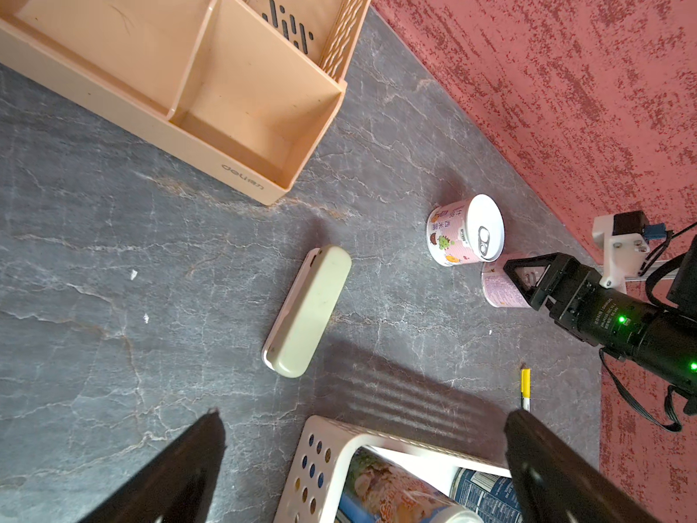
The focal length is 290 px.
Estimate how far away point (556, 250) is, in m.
0.60
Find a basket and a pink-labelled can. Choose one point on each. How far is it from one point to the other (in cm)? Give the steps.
Basket: at (331, 440), depth ≈ 21.1 cm
Pink-labelled can: at (465, 225), depth ≈ 32.8 cm
Offset in the image plane ≈ 20.8 cm
Depth offset = 32.8 - 21.1 = 11.7 cm
Total distance = √(offset in the image plane² + depth offset²) = √(20.8² + 11.7²) = 23.9 cm
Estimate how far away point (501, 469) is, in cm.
28.3
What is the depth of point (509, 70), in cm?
41.5
